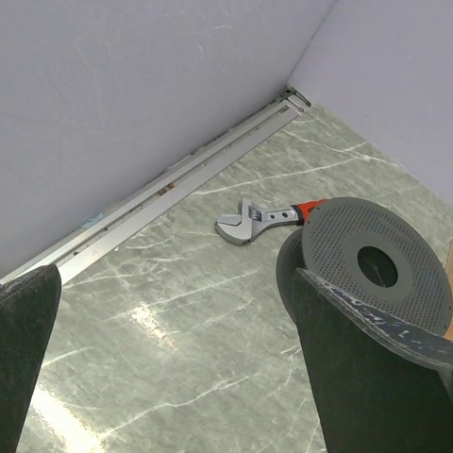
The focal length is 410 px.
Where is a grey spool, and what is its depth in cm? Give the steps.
Location: (366, 250)
Edges: (309, 217), (451, 299)
Size in the image = √((451 - 309)² + (299 - 217)²) = 164 px
Physical size ≈ 19.5 cm
Distance from the camera = focal length · physical size / size in the image = 410 · 19.5 / 164 = 48.8 cm
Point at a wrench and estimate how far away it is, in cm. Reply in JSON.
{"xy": [241, 226], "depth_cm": 51.5}
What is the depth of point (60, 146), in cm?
36.7
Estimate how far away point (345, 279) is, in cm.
44.6
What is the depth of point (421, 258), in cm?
50.1
